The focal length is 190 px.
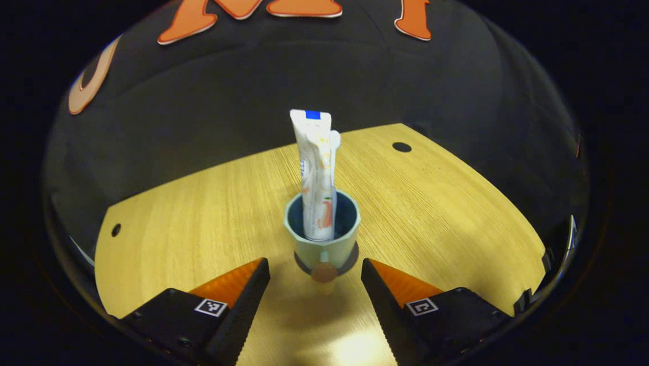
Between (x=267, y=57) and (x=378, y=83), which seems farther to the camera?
(x=378, y=83)

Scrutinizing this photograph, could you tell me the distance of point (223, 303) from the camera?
63mm

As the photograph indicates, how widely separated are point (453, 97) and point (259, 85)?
1.926 feet

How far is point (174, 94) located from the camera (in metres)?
0.207

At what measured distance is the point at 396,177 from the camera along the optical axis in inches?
14.12

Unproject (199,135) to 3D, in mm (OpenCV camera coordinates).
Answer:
(-259, -116, 301)

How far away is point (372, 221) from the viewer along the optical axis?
280mm

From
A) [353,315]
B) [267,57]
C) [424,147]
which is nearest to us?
[353,315]

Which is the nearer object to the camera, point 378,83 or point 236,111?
point 236,111

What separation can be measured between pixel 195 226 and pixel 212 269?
0.356 ft

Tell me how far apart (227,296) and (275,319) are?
0.466ft

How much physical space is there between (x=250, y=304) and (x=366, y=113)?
0.504 metres

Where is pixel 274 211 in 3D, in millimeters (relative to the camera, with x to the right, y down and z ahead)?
(-87, 57, 306)

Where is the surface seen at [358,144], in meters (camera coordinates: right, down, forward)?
(0.086, -0.109, 0.444)

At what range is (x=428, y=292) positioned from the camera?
0.259ft

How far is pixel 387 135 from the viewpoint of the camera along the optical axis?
0.490m

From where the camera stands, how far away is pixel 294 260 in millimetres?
230

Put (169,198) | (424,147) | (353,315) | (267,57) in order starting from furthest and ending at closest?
(424,147) → (169,198) → (267,57) → (353,315)

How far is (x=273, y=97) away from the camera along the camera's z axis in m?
0.317

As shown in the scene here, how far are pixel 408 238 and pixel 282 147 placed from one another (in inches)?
14.03

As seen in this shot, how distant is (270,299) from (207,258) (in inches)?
5.15

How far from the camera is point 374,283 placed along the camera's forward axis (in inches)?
4.33
